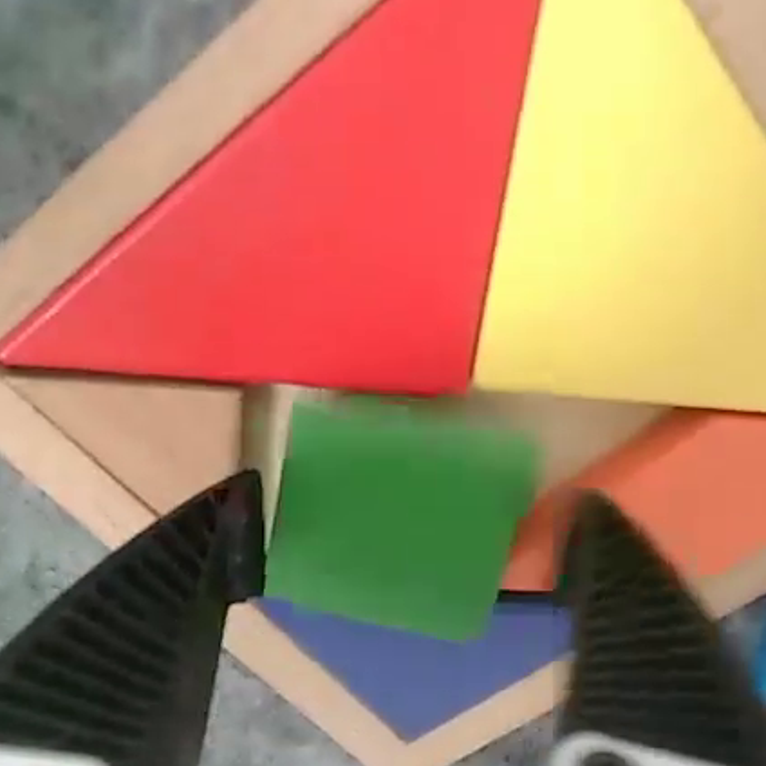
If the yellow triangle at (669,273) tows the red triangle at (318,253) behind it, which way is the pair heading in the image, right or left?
right

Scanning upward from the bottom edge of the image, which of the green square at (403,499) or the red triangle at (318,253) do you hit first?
the green square

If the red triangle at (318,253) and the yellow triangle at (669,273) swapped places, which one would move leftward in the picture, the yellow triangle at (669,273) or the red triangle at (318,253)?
the yellow triangle

